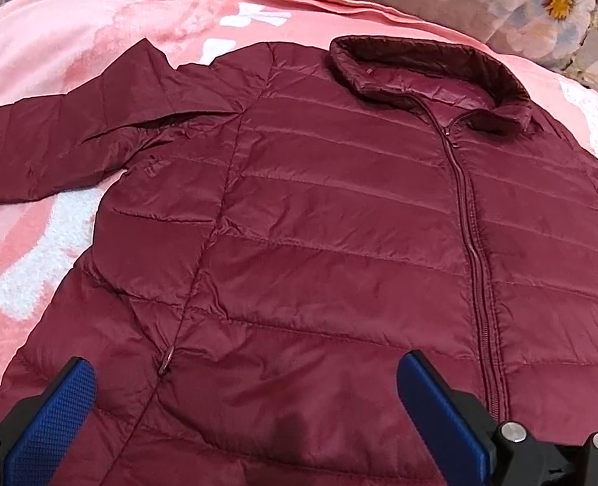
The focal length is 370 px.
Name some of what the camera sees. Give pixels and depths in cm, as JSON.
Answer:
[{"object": "maroon puffer jacket", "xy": [364, 278], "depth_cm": 20.6}]

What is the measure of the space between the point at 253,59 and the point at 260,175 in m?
0.189

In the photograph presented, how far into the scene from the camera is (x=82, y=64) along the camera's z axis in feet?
1.122

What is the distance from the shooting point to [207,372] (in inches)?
6.30

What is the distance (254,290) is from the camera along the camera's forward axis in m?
0.193

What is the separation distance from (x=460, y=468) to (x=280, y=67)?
15.02 inches

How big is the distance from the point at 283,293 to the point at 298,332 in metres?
0.024

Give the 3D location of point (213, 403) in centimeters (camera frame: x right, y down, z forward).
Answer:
(-3.6, 7.1, 14.9)

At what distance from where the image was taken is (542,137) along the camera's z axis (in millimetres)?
347

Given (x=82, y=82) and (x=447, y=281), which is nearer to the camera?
(x=447, y=281)

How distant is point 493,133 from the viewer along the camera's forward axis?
13.40 inches

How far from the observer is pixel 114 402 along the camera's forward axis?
0.142 meters

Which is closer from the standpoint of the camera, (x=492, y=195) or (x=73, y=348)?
(x=73, y=348)

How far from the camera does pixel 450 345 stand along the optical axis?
183mm

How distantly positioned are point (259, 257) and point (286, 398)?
0.273 feet

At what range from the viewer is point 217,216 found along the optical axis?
22.8 centimetres

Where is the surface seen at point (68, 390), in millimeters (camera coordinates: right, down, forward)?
(-63, 42, 82)

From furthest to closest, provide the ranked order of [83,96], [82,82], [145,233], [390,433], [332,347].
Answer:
[82,82] > [83,96] > [145,233] > [332,347] > [390,433]
